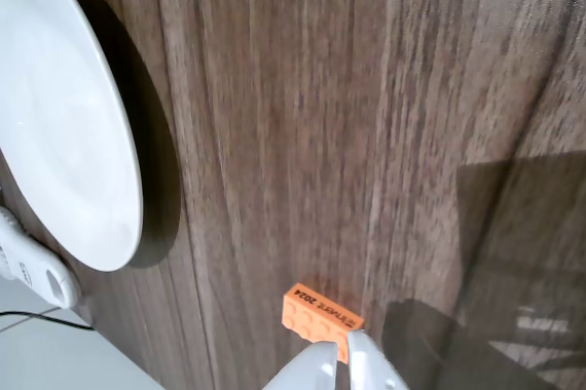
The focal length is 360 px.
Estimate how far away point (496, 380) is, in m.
0.123
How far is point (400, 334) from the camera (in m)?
0.142
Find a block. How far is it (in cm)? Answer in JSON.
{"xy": [320, 311], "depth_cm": 15.3}
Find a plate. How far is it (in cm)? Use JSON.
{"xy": [61, 139], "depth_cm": 25.2}
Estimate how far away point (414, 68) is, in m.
0.104
